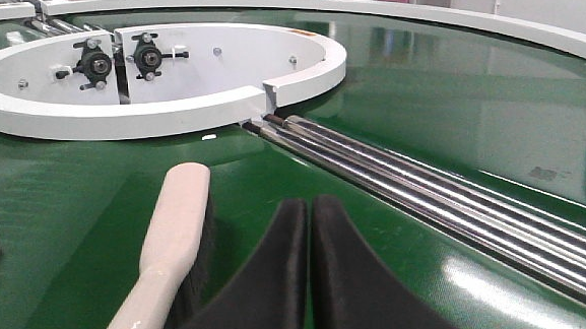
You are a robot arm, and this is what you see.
Operator: Knock the rollers near (436, 196) into the broom near (169, 256): which way does the broom near (169, 256) go on camera, left or right?
Robot: left
Operator: If the arm on the image's right takes whichever of the two is further right, which does it take, the rollers near (436, 196) or the broom near (169, 256)?
Robot: the rollers
Operator: If the arm drove the camera straight at either of the broom near (169, 256) or the rollers near (436, 196) at the same speed, which would leave less time to stop before impact?
Robot: the broom
